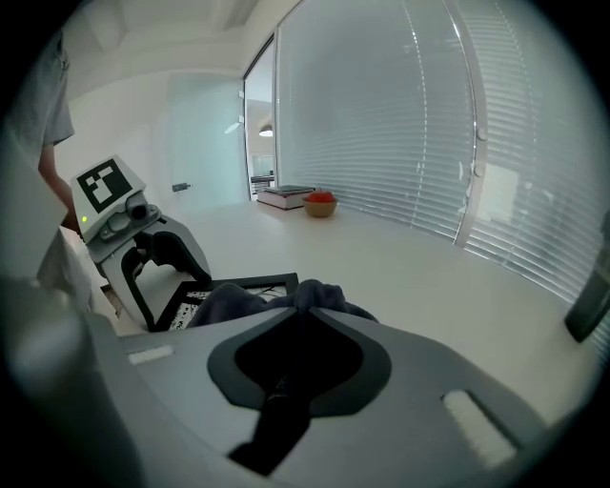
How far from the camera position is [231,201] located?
1769 mm

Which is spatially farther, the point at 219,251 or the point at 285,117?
the point at 285,117

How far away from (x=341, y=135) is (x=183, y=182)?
177.5 centimetres

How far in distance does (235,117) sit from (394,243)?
7.015 ft

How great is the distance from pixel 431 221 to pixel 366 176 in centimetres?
28.7

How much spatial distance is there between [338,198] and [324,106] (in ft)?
1.526

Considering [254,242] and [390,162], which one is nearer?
[254,242]

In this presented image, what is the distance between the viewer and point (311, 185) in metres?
0.791

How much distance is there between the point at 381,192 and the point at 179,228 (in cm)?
57.9

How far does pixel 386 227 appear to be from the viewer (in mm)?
380

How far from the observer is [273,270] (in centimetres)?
21.1

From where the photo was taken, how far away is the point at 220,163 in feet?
4.938

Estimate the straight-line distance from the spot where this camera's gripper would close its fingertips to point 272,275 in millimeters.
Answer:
78

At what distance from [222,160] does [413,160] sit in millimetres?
1926

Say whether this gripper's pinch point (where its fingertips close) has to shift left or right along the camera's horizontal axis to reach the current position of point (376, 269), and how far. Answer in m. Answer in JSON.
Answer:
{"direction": "right", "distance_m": 0.117}

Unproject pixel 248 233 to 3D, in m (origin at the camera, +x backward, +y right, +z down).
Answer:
(-0.341, -0.141, -0.017)

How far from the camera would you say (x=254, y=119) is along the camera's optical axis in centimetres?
163.0

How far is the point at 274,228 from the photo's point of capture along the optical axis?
368mm

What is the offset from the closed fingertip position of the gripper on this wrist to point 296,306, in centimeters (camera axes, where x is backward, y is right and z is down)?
(-0.3, 0.0, 0.0)

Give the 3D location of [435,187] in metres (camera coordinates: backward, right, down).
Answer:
(-0.331, 0.387, -0.158)

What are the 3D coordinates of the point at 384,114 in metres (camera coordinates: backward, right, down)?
(-0.368, 0.274, -0.435)

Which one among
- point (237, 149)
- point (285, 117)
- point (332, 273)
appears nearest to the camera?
point (332, 273)

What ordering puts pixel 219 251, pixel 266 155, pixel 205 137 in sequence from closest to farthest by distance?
pixel 219 251, pixel 205 137, pixel 266 155

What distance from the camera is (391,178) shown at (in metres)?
0.438

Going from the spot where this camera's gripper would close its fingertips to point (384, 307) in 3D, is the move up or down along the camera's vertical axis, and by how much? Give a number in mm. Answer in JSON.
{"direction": "down", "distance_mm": 24}

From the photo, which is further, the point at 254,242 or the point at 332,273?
the point at 254,242

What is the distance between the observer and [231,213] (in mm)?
526
